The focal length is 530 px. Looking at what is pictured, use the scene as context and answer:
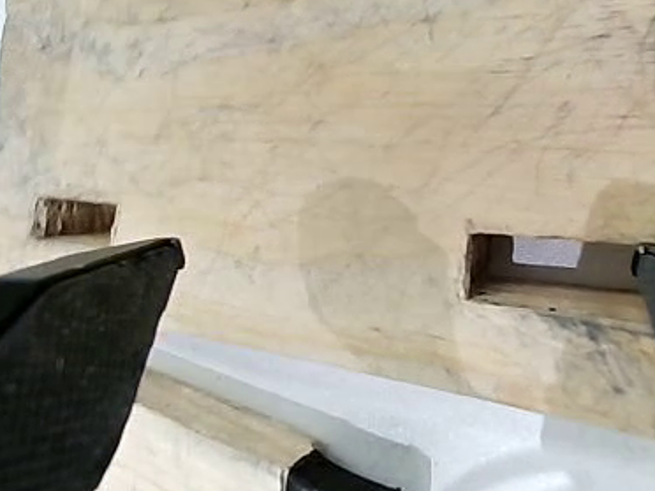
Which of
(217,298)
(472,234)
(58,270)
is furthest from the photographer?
(217,298)

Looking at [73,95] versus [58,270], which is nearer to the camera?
[58,270]

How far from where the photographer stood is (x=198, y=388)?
0.595ft

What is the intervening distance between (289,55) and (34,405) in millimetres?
95

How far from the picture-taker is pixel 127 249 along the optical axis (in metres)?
0.094

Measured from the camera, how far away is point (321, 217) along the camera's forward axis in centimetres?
12.7

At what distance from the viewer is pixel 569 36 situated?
0.098 meters

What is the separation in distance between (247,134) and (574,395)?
0.098m

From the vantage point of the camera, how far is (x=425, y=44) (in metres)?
0.114

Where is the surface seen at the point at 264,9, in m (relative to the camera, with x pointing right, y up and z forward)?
(-0.016, 0.061, 0.141)

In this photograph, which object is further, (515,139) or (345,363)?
(345,363)

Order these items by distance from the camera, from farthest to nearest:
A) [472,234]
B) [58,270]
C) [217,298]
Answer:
[217,298]
[472,234]
[58,270]

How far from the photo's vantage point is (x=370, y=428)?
0.460 ft

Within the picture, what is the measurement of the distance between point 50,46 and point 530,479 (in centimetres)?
18.9

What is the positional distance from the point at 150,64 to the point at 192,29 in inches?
0.65

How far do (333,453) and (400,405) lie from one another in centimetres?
2.6

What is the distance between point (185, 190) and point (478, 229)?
0.263 ft

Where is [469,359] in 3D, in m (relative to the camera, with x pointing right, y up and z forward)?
(0.032, -0.026, 0.117)

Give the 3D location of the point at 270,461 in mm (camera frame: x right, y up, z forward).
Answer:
(-14, -57, 146)

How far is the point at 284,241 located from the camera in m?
0.143

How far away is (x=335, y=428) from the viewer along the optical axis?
150 millimetres

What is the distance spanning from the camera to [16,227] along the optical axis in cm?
18.9
